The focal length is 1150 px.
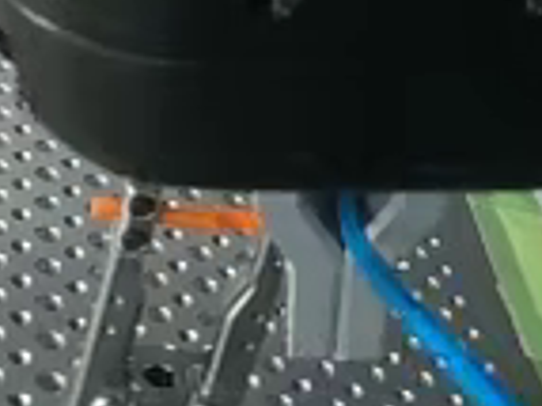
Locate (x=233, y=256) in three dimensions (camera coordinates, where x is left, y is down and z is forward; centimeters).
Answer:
(1.5, 2.1, 45.9)

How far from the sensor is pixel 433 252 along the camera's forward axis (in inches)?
19.85

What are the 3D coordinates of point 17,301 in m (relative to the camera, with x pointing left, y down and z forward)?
(0.089, 0.035, 0.402)

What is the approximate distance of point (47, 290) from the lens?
1.350 feet

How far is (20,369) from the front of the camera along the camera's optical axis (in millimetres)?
375

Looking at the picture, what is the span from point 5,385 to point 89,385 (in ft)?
0.565

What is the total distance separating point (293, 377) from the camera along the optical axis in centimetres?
40.9

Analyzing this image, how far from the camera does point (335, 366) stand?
42.1 centimetres

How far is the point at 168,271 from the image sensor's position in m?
0.440

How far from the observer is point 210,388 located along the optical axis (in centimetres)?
21.2

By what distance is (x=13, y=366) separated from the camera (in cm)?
37.5

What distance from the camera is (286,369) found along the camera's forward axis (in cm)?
41.2

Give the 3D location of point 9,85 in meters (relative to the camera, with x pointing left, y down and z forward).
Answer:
(0.116, -0.052, 0.515)
